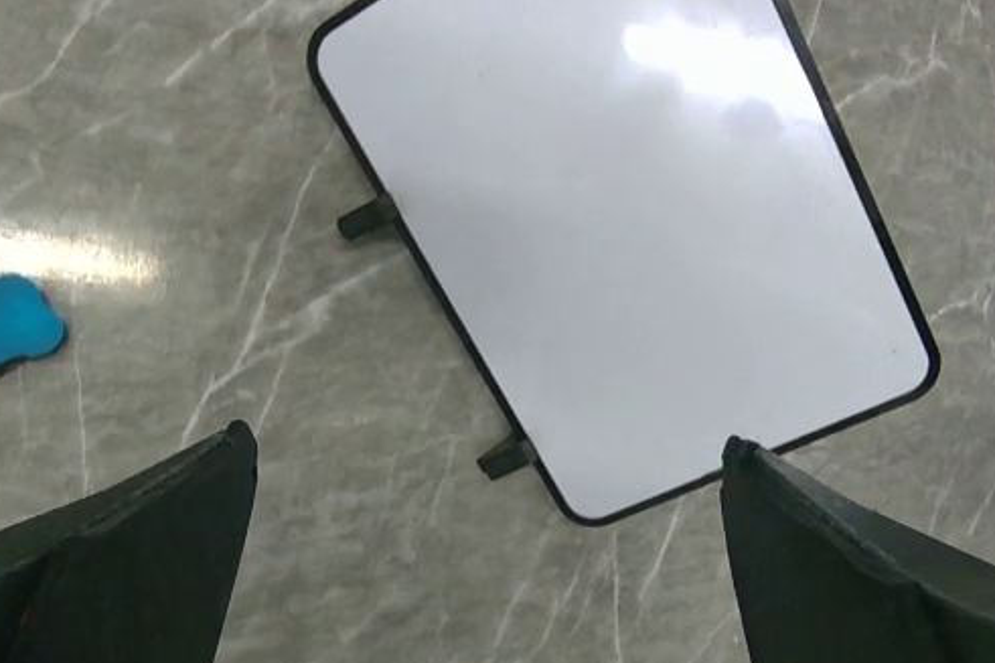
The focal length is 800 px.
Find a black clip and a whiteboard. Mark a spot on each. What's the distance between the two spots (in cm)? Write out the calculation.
Black clip: pixel (371, 215), depth: about 39.4 cm
Whiteboard: pixel (584, 100), depth: about 37.3 cm
Offset in the image plane: about 11.6 cm
Depth offset = 39.4 - 37.3 = 2.1 cm
Total distance = sqrt(offset in the image plane^2 + depth offset^2) = sqrt(11.6^2 + 2.1^2) = 11.8 cm
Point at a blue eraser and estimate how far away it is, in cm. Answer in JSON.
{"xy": [11, 327], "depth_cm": 33.5}
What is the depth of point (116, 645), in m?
0.098
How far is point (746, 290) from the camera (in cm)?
38.9
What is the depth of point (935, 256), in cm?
61.1
